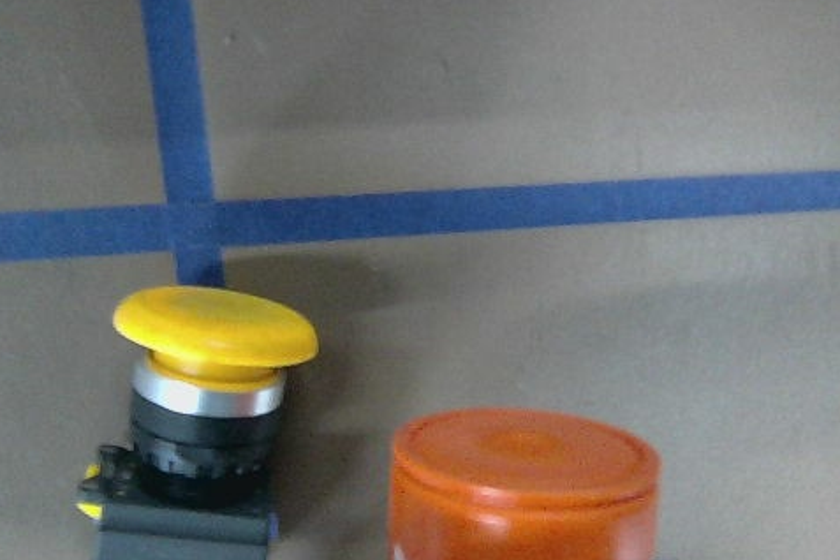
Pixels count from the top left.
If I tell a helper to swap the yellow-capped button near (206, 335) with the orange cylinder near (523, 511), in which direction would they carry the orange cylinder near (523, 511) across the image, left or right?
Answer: left
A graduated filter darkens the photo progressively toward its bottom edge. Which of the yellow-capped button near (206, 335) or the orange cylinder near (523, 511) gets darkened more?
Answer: the orange cylinder
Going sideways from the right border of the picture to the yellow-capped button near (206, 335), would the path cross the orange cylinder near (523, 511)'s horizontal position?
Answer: yes
